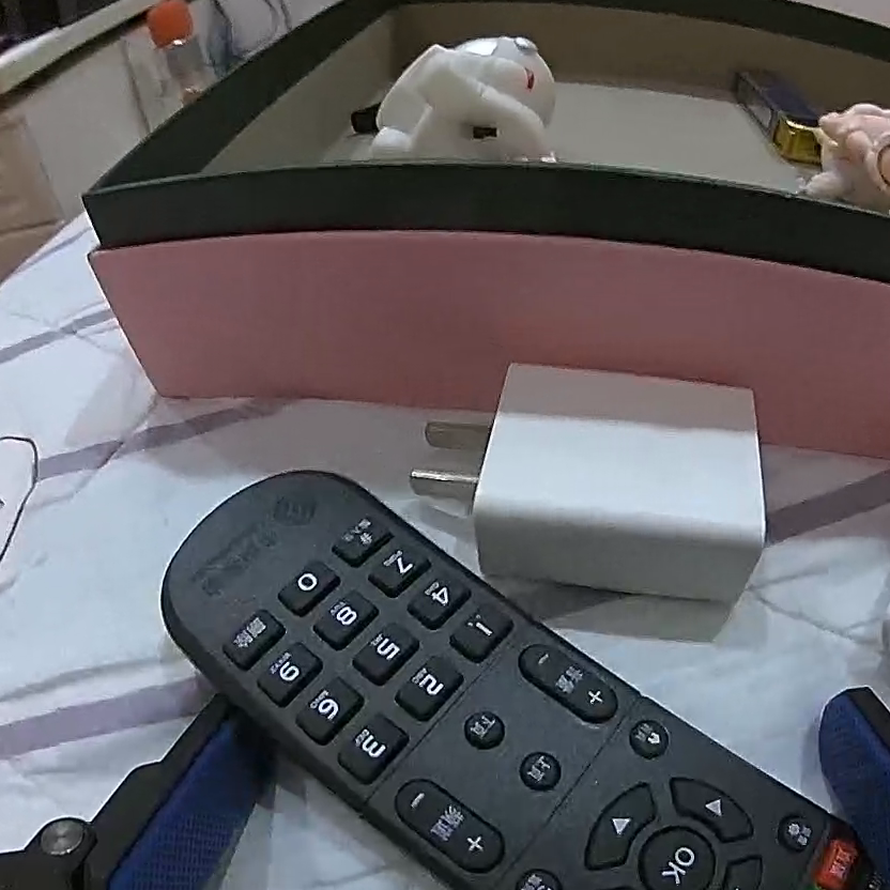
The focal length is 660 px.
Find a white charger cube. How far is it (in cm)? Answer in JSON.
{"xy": [622, 489], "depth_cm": 10.9}
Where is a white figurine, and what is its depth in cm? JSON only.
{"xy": [470, 98], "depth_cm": 14.9}
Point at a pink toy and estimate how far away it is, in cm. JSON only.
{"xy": [887, 139], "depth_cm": 14.9}
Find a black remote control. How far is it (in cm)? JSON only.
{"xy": [534, 757], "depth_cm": 9.0}
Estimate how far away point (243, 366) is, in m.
0.137
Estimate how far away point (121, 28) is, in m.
0.650
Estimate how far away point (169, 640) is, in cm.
10.8
